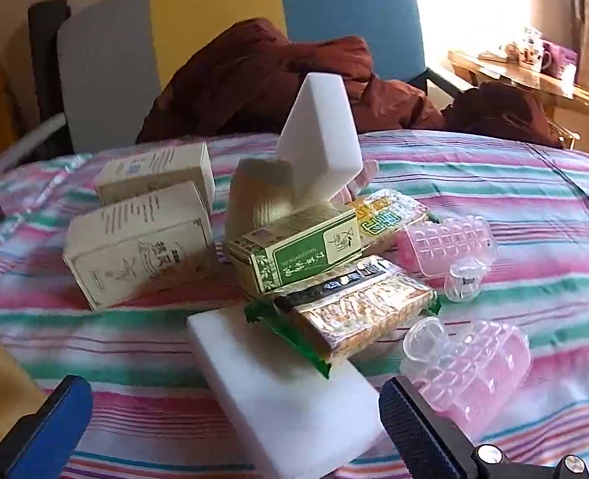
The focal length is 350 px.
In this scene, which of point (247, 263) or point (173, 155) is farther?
point (173, 155)

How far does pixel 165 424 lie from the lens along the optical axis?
0.485 ft

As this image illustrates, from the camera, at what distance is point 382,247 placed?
0.241 m

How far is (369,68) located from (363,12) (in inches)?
21.61

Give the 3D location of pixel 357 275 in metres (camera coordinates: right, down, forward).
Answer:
(0.035, 0.019, 0.192)

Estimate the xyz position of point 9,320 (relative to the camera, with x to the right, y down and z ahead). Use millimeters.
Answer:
(-219, 59, 201)

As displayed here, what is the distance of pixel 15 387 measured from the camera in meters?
0.114

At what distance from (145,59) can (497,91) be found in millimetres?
903

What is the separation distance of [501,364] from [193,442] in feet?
0.484

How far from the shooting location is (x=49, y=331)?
0.643 ft

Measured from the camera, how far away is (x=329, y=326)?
148mm

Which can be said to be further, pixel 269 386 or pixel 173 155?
pixel 173 155

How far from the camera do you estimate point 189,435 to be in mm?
144

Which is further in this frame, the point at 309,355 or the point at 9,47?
the point at 9,47

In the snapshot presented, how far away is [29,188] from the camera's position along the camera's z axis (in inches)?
15.79

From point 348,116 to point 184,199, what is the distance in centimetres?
12.0

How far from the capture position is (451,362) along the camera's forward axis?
145mm
